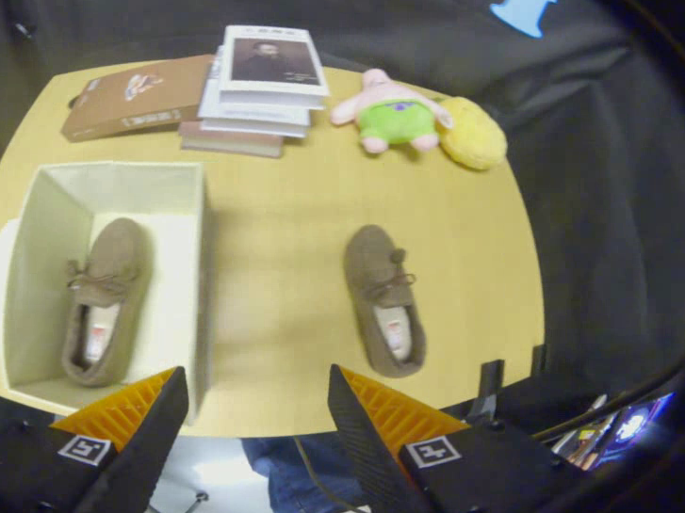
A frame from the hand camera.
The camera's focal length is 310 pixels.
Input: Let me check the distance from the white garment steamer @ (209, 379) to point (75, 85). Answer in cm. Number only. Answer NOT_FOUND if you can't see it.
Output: NOT_FOUND
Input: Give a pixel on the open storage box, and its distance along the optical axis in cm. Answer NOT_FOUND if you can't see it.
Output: (38, 283), 20.5 cm
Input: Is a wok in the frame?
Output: no
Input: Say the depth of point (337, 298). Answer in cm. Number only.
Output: 43.5
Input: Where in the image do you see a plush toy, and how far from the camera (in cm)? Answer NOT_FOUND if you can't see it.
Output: (396, 119), 47.0 cm
